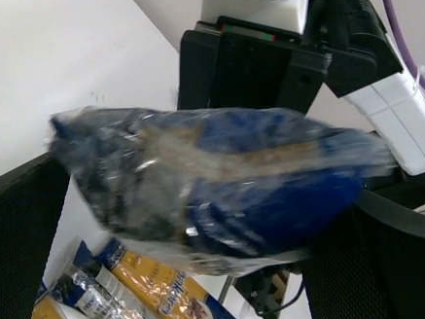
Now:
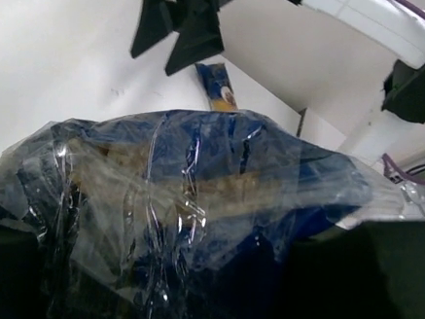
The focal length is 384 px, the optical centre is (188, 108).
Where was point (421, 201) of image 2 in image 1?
hidden
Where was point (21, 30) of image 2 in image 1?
[10, 9]
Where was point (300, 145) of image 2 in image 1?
on the gripper
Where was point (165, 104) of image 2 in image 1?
hidden
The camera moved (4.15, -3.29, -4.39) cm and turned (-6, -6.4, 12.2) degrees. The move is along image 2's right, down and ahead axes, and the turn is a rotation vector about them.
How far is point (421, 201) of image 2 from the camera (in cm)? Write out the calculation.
In image 1: hidden, so can't triangulate
Depth ≈ 100.4 cm
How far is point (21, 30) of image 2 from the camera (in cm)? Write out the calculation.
In image 1: (10, 9)
Lens distortion: small
Without the rotation = (10, 9) rotated by (6, 6.4, -12.2) degrees = (35, 6)
Disparity in y = 6 − 30 = -24 px
Pixels from centre = 6 − 108 = -102 px
Depth = (focal length × move down − pixels from centre × move ahead) / disparity = (384 × (-3.29) − (-102) × (-4.39)) / (-24) = (-1263.36 − 447.78) / (-24) = -1711.14 / (-24) = 71.3 cm
